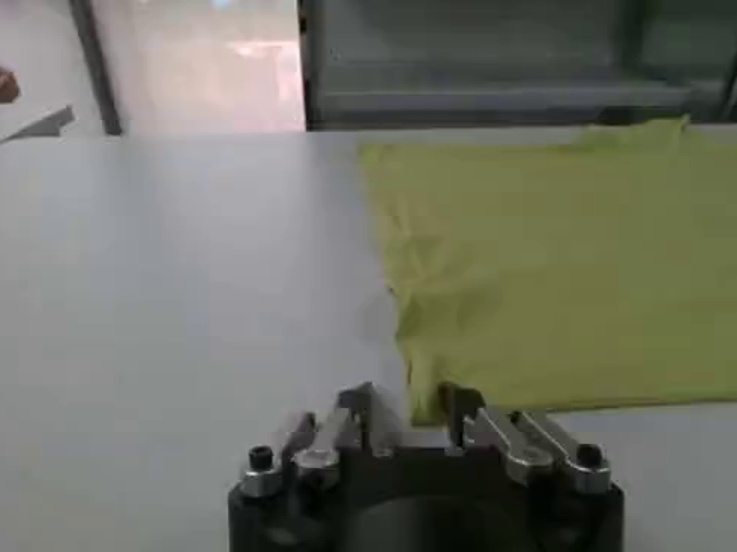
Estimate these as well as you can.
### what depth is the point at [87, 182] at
48.6 centimetres

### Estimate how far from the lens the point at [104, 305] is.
30.3 centimetres

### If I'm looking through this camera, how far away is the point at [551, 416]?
22.2 centimetres

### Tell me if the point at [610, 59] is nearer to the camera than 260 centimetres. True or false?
true

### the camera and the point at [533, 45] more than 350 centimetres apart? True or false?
false

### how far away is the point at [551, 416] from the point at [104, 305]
26.1 centimetres

